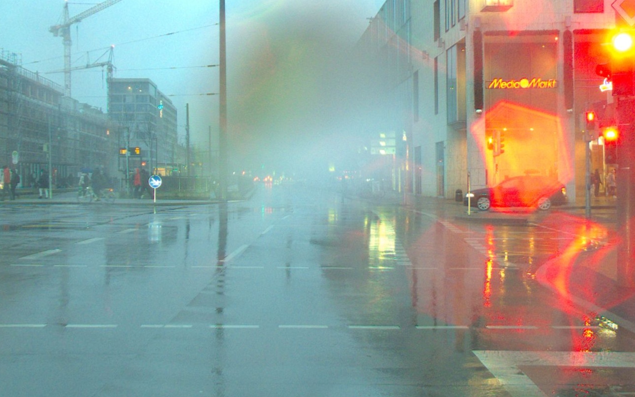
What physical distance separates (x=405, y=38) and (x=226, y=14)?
611 inches

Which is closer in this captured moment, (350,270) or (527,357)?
(527,357)

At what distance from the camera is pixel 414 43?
2411 inches

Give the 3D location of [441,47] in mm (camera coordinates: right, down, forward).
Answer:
(8045, -9333, 51738)

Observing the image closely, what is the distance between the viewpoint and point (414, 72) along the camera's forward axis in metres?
61.9

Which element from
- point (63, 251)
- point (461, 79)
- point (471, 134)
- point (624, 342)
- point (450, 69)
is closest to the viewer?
point (624, 342)

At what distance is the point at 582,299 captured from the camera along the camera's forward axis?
10.1 metres

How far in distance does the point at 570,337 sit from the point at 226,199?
38799 mm

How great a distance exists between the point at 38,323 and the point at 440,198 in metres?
49.9

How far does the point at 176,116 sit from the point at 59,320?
31690mm

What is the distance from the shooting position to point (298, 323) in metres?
8.13

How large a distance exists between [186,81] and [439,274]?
987 inches

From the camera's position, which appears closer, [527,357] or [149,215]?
[527,357]

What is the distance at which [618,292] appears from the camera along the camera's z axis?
10441 mm

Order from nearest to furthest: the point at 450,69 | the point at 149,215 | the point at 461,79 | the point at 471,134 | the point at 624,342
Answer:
1. the point at 624,342
2. the point at 149,215
3. the point at 471,134
4. the point at 461,79
5. the point at 450,69

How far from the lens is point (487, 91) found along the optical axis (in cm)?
4849

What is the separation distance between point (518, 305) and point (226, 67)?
37933 millimetres

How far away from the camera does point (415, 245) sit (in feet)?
186

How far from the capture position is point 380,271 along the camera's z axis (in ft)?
186

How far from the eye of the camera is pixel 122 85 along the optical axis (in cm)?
3839

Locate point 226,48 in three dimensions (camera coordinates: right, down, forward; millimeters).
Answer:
(-5220, -8137, 45520)

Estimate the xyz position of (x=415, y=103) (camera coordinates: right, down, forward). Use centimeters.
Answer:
(760, -696, 6151)

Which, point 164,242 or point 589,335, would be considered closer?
point 589,335
